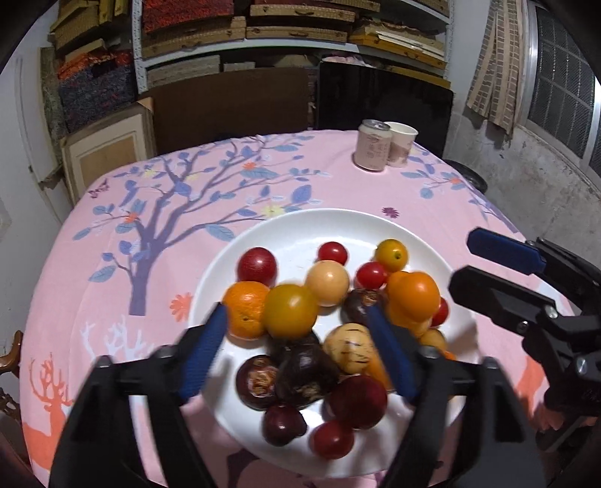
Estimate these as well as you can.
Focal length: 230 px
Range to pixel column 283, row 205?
0.321 m.
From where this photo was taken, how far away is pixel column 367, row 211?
0.322 m.
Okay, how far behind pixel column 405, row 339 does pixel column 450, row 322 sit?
0.101 m.
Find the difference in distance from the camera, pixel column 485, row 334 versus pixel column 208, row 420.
0.046 m.
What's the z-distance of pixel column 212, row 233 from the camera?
0.274 m.
